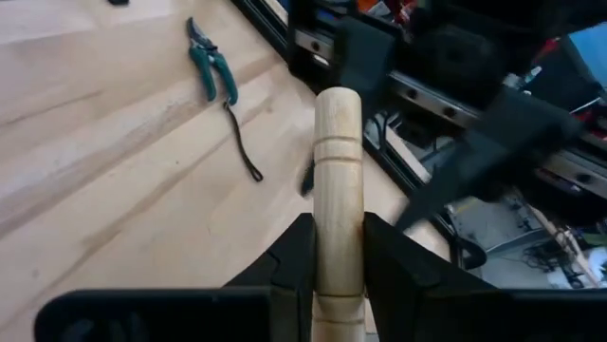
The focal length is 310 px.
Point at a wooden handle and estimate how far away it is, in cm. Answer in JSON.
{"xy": [338, 312], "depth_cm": 9.3}
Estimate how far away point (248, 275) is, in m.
0.063
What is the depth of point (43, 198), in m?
0.235
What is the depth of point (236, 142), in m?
0.401
